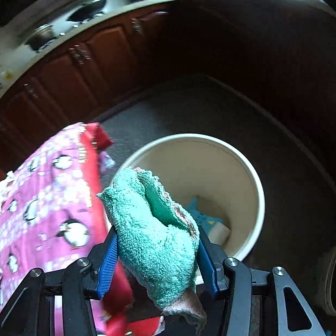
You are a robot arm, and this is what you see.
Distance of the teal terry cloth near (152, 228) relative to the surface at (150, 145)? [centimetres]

roughly 24.8 centimeters

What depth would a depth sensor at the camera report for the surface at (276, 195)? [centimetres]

Roughly 64.3 centimeters from the viewpoint.

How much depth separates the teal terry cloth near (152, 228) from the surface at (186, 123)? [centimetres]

The surface at (186, 123) is 92.6 centimeters farther back.

